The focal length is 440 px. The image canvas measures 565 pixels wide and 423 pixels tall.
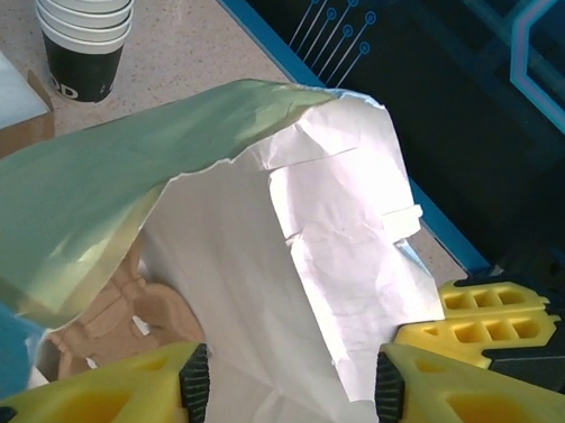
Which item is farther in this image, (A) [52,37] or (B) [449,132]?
(B) [449,132]

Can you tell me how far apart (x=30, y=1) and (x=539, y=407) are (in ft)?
2.216

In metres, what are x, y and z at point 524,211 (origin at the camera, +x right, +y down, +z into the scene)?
(0.329, 0.000, 0.590)

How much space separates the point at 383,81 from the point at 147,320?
474 mm

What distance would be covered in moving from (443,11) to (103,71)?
1.354 ft

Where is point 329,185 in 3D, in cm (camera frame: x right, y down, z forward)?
(1.8, -1.0, 16.6)

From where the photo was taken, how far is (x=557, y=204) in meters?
0.557

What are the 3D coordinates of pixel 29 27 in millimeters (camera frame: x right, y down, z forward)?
(-312, -227, 531)

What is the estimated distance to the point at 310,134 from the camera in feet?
0.510

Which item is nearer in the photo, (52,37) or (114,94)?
(52,37)

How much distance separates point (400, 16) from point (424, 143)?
18.1cm

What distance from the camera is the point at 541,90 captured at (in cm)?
50.7

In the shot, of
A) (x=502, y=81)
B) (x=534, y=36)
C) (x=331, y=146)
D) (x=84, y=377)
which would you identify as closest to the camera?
(x=84, y=377)

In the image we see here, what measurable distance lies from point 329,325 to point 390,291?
32mm

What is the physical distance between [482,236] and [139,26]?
1.910ft

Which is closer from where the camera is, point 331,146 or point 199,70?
point 331,146

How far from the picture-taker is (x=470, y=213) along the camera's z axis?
64.8 centimetres

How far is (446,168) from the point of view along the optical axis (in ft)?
2.100

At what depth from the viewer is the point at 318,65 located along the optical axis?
27.83 inches

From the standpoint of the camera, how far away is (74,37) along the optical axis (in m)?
0.410

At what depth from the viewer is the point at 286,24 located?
71.0 cm

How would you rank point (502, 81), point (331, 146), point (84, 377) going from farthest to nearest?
point (502, 81)
point (331, 146)
point (84, 377)

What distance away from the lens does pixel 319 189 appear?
6.59 inches
